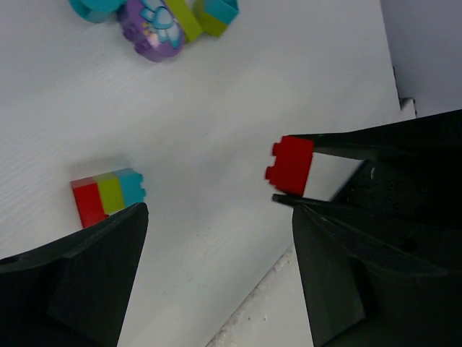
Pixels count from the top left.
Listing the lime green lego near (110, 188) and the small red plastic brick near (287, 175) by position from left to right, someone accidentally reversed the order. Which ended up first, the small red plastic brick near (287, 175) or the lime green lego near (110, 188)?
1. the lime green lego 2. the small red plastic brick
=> 2. the small red plastic brick
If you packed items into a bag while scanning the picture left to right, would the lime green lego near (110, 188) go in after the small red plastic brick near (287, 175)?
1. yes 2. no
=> 2. no
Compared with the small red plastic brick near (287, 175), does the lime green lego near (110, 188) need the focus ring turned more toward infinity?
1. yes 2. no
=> 1. yes
